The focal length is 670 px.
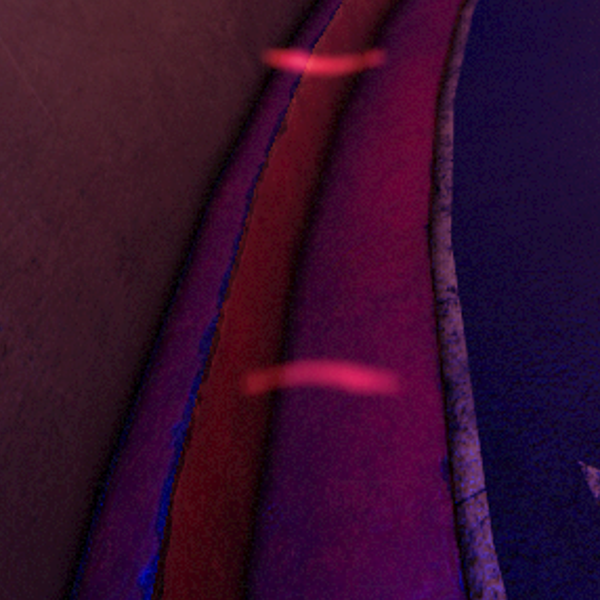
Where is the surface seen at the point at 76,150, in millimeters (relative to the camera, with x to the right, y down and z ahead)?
(-1784, -1225, 5319)

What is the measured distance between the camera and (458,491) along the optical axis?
5.58 metres

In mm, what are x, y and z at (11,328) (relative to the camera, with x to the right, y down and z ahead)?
(-1813, 145, 4383)

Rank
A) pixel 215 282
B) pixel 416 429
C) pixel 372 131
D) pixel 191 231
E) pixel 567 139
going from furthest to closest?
pixel 372 131
pixel 567 139
pixel 191 231
pixel 215 282
pixel 416 429

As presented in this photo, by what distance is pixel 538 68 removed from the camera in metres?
10.0

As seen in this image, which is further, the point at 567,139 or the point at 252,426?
the point at 567,139

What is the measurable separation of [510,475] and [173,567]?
8.70 ft

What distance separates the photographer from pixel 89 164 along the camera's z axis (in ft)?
17.9

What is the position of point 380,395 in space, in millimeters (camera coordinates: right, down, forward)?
(756, 832, 6367)

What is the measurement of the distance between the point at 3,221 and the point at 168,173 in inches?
99.6

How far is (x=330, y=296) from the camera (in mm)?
7629

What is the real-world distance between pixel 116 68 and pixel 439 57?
273 inches

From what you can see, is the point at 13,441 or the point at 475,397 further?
the point at 475,397

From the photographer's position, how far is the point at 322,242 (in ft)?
27.7

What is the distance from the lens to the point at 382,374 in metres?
6.54

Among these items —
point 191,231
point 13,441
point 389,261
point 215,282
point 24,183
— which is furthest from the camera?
point 389,261

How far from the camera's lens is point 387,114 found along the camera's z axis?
1036 centimetres

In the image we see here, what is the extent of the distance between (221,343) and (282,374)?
130 centimetres

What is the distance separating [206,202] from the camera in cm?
751

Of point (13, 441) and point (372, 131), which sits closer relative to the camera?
point (13, 441)

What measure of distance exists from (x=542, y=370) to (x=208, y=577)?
3245 millimetres

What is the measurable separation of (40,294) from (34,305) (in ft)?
0.34

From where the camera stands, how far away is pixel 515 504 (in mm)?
5330
